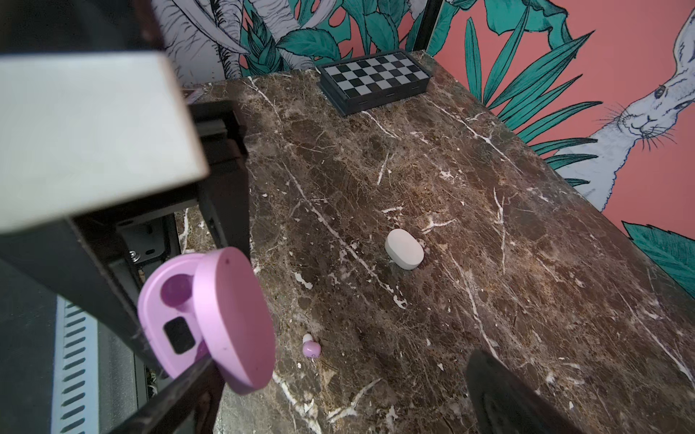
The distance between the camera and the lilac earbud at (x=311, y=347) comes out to 0.284 m.
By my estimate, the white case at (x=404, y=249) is 0.351 m from the camera.
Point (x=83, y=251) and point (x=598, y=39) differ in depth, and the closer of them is point (x=83, y=251).
